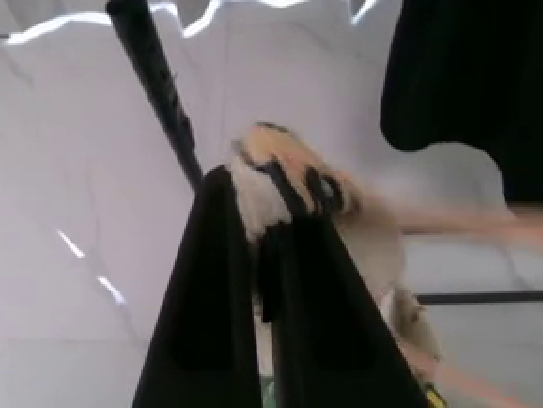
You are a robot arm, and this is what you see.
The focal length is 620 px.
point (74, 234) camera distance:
1.29 m.
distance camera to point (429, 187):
1.27 m.
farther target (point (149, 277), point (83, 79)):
Point (83, 79).
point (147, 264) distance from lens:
1.25 m.
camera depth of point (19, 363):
1.17 m.
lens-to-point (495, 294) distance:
1.16 m.
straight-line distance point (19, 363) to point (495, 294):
0.92 m.
